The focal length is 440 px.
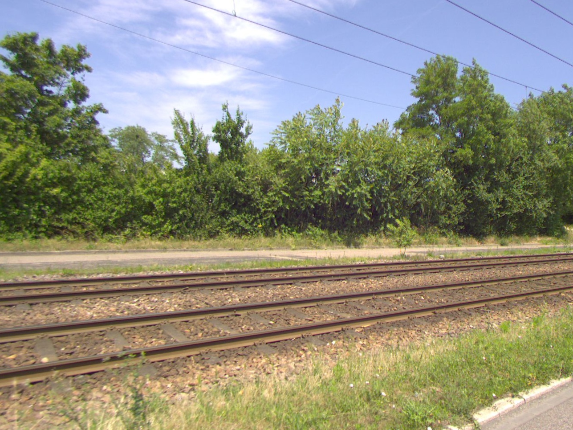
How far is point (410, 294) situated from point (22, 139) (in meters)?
13.1

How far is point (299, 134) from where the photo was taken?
21385 mm

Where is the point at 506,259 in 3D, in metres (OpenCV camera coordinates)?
(8.71, 1.67, 16.62)

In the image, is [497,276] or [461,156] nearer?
[497,276]

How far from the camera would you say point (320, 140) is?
20.9 metres

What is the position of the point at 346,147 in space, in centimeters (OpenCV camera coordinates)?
(336, -358, 2426)

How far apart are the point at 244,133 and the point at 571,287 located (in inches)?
563

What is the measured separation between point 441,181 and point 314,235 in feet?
31.0

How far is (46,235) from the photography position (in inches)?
704

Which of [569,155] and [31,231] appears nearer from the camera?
[31,231]

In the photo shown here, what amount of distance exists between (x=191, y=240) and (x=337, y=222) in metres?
7.60

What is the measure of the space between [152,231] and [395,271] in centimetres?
1028

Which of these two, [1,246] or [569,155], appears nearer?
[1,246]

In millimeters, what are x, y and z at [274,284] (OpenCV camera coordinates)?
(-236, 1383, 9133)

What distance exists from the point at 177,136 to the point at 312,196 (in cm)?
657

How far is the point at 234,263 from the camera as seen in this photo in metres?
12.0

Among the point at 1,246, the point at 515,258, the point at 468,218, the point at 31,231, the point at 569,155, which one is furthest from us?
the point at 569,155

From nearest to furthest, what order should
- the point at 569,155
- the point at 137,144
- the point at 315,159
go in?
the point at 315,159 < the point at 569,155 < the point at 137,144

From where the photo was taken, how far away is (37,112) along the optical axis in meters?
15.7

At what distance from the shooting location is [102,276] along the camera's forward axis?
988 cm

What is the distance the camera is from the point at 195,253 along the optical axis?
1585 centimetres

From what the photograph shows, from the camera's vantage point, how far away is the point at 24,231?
1550cm

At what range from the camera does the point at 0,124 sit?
15.2 meters
